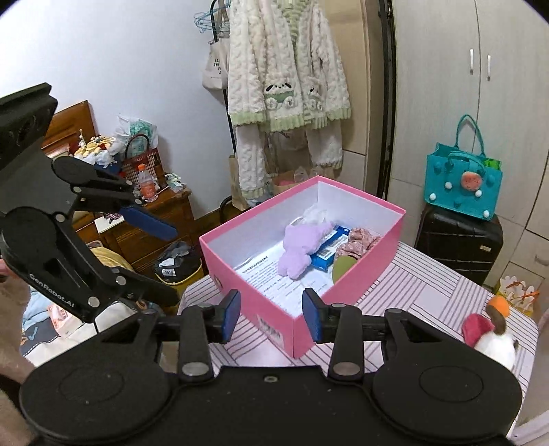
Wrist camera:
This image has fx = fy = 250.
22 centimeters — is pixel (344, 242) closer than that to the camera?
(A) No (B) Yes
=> A
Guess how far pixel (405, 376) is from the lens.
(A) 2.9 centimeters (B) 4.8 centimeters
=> B
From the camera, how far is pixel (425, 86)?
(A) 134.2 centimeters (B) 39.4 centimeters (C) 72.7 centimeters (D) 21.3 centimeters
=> C
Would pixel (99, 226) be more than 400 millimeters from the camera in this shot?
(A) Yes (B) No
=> A
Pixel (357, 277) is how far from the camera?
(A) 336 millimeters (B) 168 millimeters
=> A
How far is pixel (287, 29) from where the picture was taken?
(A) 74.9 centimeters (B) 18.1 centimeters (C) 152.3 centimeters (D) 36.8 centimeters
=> A
